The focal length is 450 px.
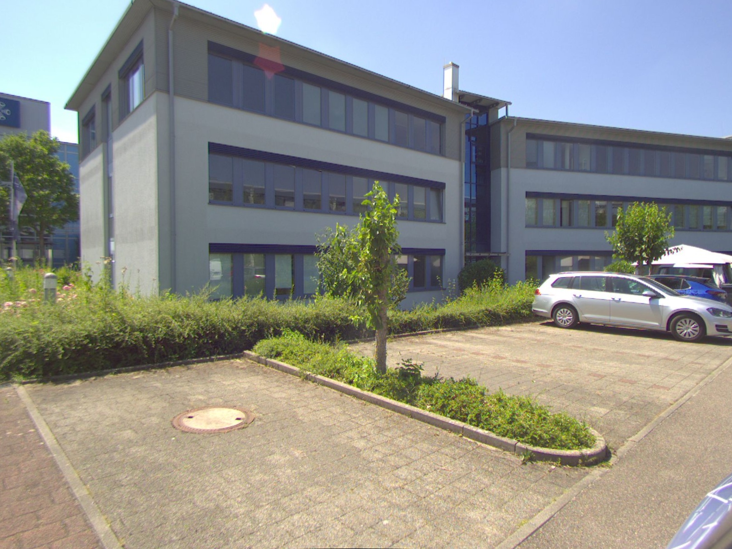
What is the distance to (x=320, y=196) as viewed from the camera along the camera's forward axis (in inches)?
710

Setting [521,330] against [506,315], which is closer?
[521,330]

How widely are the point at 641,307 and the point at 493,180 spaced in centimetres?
1627

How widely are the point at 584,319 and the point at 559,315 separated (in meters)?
0.63

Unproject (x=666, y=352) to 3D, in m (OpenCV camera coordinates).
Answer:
(5.53, 1.39, 8.48)

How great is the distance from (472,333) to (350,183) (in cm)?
1043

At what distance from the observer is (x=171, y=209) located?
45.3 feet

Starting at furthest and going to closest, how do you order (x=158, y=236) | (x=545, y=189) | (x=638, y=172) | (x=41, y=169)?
(x=41, y=169)
(x=638, y=172)
(x=545, y=189)
(x=158, y=236)

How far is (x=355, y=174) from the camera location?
62.9 ft

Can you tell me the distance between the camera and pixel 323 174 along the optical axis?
18.0 meters

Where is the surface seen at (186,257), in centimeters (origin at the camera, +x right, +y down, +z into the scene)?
(-570, -52, 1432)

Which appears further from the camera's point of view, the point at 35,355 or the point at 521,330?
the point at 521,330

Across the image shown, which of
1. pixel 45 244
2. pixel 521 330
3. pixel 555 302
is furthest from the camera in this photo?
pixel 45 244

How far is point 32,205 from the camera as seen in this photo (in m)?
34.3

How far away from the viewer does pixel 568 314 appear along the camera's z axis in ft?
39.4

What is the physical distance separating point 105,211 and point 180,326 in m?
15.8

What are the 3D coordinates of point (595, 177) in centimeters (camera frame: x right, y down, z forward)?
(1351, -550, 2689)

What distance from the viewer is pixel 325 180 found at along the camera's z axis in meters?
18.1

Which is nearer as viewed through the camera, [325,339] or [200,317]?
[200,317]

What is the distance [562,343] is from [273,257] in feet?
34.5

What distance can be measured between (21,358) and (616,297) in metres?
11.8

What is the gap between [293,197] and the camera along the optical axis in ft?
56.3

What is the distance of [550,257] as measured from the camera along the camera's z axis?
2740 cm
